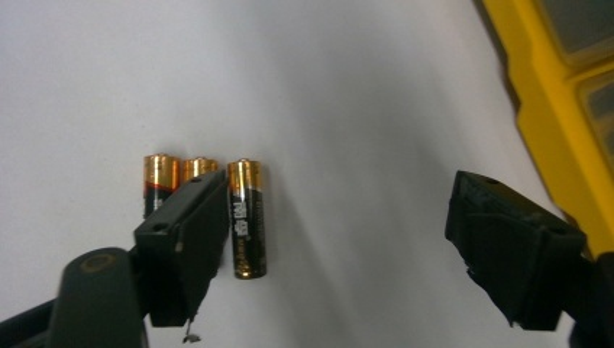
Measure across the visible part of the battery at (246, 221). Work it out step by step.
Real size ≈ 5.0 cm
Opposite edges: (243, 160), (250, 278)
Size in pixels = √((250 - 243)² + (278 - 160)²) = 118 px
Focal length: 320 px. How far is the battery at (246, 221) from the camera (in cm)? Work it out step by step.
Distance from the camera = focal length × real size / size in pixels = 320 × 5.0 / 118 = 13.6 cm
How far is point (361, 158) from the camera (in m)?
0.156
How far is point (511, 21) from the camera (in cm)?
15.0
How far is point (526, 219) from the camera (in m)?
0.069
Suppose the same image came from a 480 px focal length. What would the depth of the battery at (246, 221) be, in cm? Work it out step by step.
Distance from the camera = focal length × real size / size in pixels = 480 × 5.0 / 118 = 20.3 cm
